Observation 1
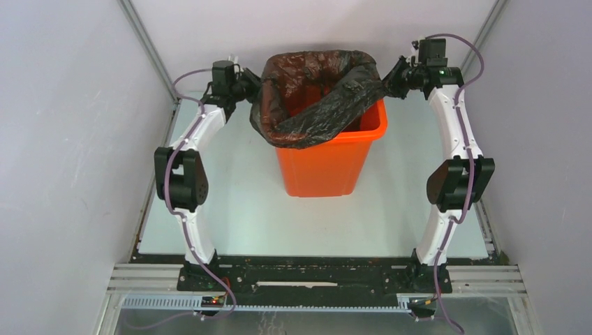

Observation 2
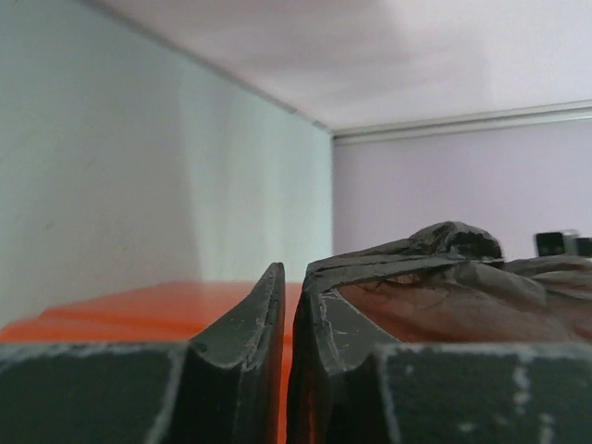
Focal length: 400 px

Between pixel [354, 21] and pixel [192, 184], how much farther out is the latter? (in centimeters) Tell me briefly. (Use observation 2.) Depth-wise, pixel [192, 184] exceeds pixel [354, 21] by 7.5 centimeters.
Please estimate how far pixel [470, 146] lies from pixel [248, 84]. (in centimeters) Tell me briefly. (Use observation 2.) Taking depth into account, pixel [470, 146] and pixel [248, 84] are 47.6 centimeters apart.
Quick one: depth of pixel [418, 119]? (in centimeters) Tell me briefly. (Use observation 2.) Pixel [418, 119] sits 78.0 centimeters from the camera.
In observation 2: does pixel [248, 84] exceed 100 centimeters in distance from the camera no
